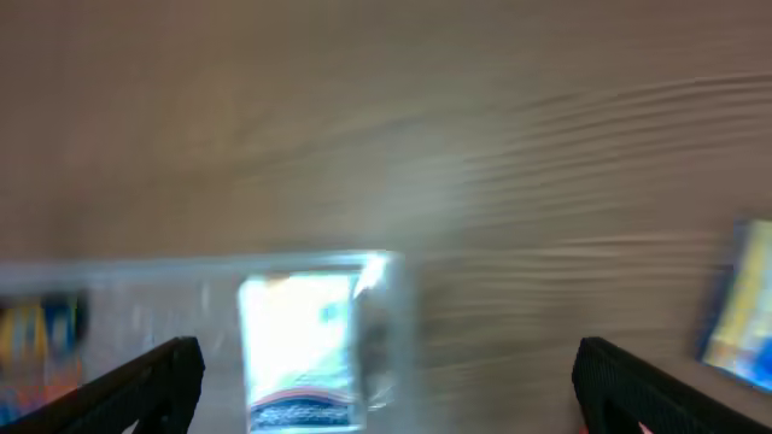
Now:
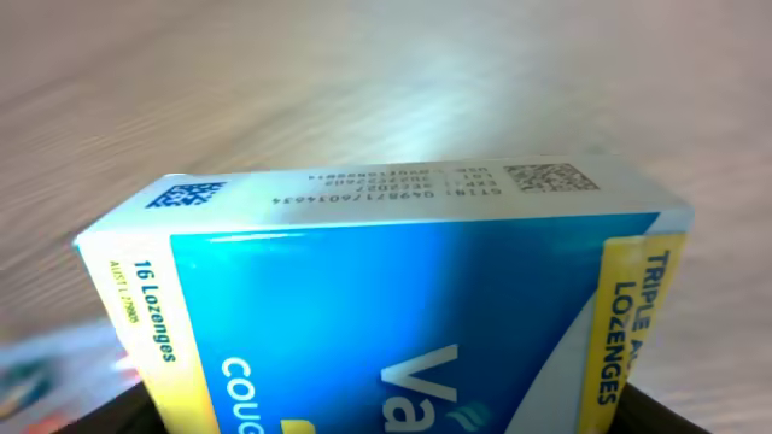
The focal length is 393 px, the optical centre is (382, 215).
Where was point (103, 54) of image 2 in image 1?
[298, 43]
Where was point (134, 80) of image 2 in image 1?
[320, 69]
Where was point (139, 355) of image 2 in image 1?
moved
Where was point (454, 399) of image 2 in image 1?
out of view
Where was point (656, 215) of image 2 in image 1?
moved
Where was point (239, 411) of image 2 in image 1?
moved
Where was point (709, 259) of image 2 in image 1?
out of view
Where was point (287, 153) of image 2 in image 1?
[444, 159]
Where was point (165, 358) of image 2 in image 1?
moved
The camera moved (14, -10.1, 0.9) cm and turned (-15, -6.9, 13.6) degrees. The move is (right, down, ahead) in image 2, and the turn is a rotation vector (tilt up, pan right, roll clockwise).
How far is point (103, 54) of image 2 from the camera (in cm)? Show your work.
In image 1: (298, 43)
Lens distortion: small
Without the rotation = (298, 43) rotated by (15, 6.9, -13.6) degrees = (281, -67)
Parallax in x = 281 − 103 = 178 px
Pixels from centre = 281 − 382 = -101 px
Depth = (focal length × move right − pixels from centre × move ahead) / parallax = (393 × 14 − (-101) × 0.9) / 178 = (5502 − (-90.9)) / 178 = 5592.9 / 178 = 31.4 cm
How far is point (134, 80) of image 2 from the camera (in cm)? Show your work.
In image 1: (320, 69)
Lens distortion: small
Without the rotation = (320, 69) rotated by (15, 6.9, -13.6) degrees = (313, -42)
Parallax in x = 313 − 134 = 179 px
Pixels from centre = 313 − 382 = -69 px
Depth = (focal length × move right − pixels from centre × move ahead) / parallax = (393 × 14 − (-69) × 0.9) / 179 = (5502 − (-62.1)) / 179 = 5564.1 / 179 = 31.1 cm
